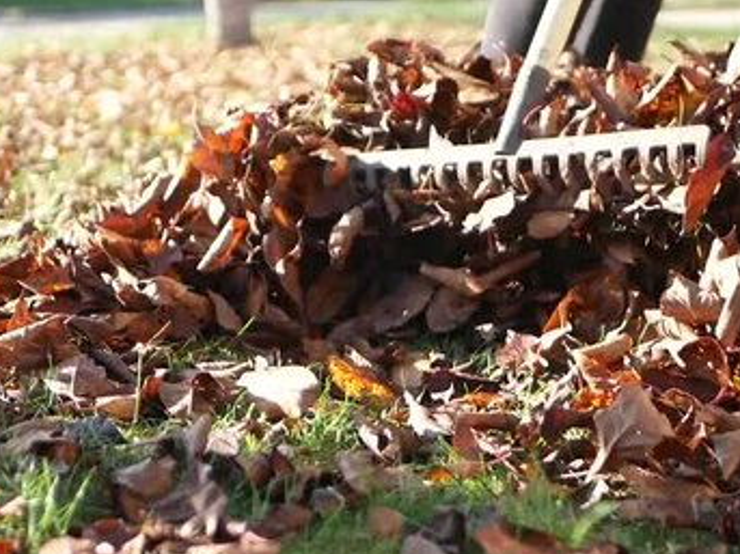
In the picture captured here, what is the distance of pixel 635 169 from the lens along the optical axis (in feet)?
11.9

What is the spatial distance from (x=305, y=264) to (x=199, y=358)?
1.16ft

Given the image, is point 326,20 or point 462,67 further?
point 326,20

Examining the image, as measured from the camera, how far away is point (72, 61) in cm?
1017

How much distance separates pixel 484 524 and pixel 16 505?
0.61 m

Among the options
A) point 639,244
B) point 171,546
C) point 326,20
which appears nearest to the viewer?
point 171,546

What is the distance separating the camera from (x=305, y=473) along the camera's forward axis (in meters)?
2.74

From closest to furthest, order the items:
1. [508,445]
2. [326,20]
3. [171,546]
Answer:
1. [171,546]
2. [508,445]
3. [326,20]

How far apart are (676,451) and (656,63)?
239 inches

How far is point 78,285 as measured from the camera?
3.73 metres

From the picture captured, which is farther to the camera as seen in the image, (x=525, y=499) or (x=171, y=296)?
(x=171, y=296)

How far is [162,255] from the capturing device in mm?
3771

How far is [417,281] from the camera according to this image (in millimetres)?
3794

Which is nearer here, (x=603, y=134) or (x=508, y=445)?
(x=508, y=445)

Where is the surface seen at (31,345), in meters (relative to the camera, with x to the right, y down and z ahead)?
(-0.61, 0.12, 3.45)

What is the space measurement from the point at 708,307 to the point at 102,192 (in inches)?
99.4

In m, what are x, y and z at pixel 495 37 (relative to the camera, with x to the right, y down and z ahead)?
(0.31, -0.60, 4.78)

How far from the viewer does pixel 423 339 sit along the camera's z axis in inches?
148

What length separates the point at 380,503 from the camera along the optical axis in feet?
8.81

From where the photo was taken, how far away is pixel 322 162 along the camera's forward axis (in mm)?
3830

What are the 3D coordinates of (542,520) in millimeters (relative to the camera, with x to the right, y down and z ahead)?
(234, 331, 2597)

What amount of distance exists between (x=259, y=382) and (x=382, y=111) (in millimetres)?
931

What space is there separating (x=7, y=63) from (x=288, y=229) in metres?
6.53
